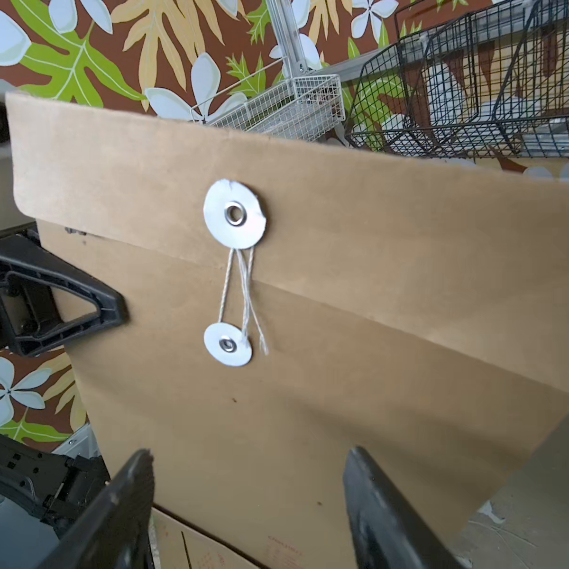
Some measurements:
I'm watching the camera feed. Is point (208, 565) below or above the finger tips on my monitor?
below
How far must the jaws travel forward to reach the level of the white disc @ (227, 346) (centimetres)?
5.0
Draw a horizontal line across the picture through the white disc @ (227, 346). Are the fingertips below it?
yes
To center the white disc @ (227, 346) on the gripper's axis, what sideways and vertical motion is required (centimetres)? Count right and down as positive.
[-0.9, -0.3]
